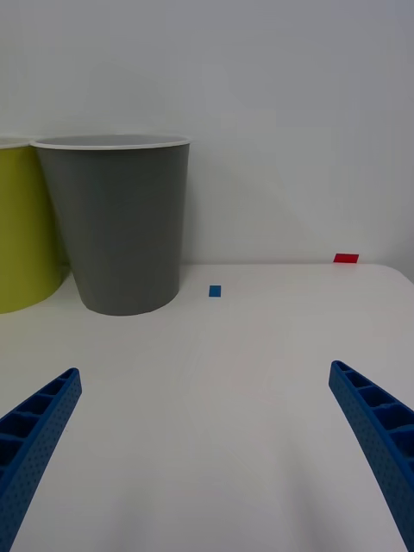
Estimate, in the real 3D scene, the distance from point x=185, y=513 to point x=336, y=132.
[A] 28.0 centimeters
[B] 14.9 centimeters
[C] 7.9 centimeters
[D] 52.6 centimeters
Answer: D
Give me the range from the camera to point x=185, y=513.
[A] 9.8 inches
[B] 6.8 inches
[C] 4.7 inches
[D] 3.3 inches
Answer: A
